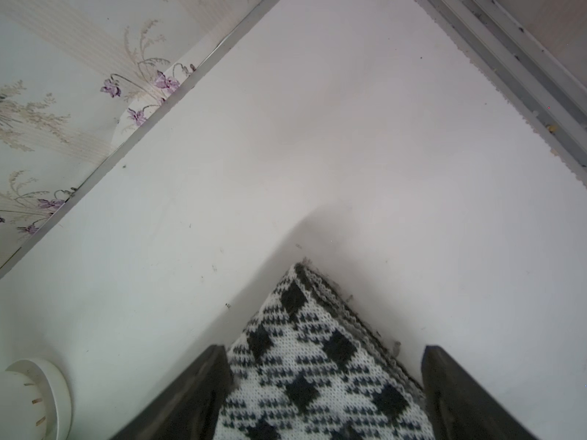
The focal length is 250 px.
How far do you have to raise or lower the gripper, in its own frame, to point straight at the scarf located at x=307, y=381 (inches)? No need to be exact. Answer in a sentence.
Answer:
The up/down offset of the scarf located at x=307, y=381 from the tool axis, in the gripper's frame, is 3 inches down.
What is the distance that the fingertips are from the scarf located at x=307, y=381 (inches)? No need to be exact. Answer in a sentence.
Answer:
The gap between the jaw tips and the scarf located at x=307, y=381 is about 4 inches.
